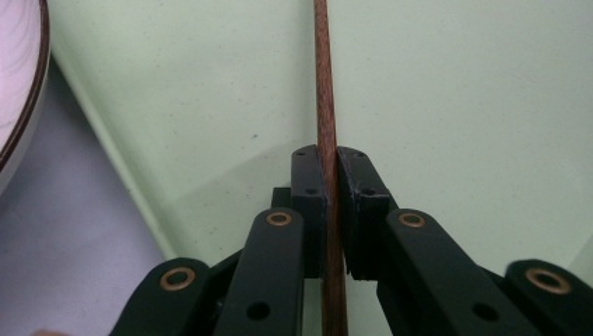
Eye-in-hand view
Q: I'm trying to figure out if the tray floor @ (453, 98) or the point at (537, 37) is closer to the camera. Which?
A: the tray floor @ (453, 98)
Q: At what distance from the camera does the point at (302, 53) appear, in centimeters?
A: 13.9 cm
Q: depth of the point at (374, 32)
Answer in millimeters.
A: 156 mm
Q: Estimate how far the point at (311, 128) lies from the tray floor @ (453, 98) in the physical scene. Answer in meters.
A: 0.082 m
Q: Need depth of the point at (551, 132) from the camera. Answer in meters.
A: 0.165 m
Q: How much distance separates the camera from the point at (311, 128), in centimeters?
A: 12.6 cm
